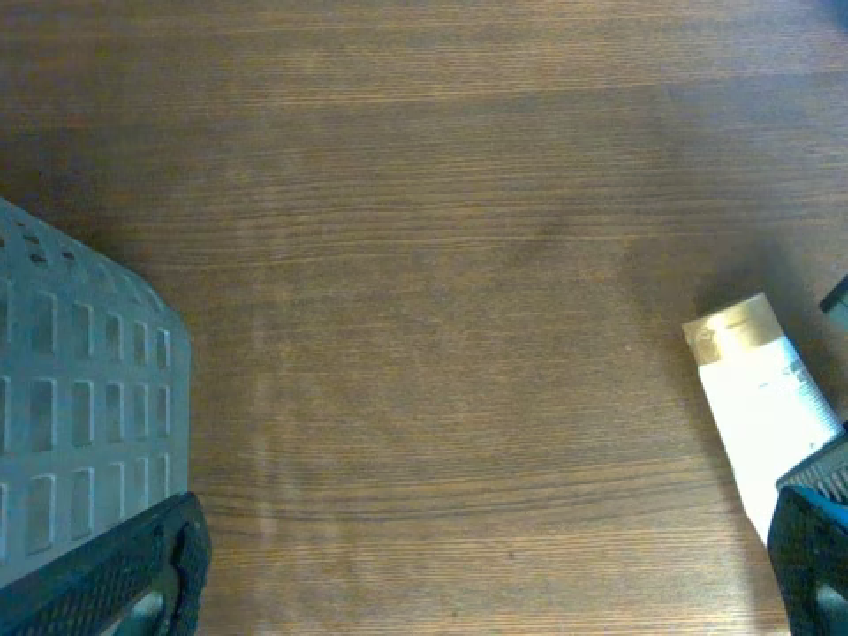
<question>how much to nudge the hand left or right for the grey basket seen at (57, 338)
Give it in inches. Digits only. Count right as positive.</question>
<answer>-7</answer>
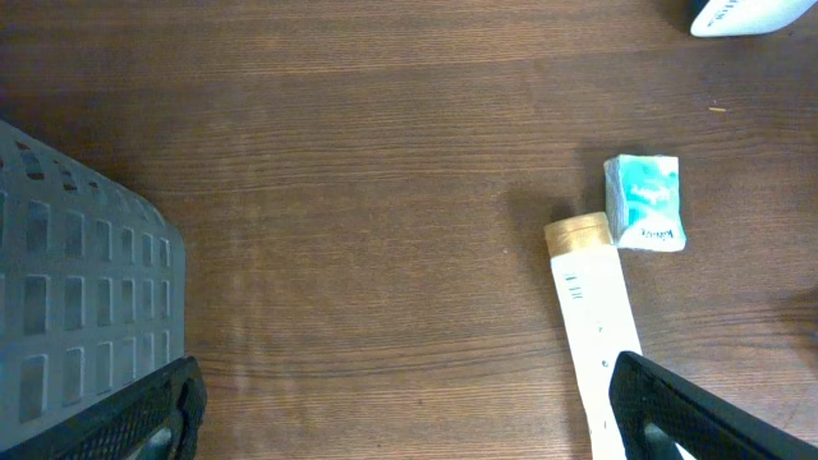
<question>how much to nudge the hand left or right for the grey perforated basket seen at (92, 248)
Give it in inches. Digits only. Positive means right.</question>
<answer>-7</answer>
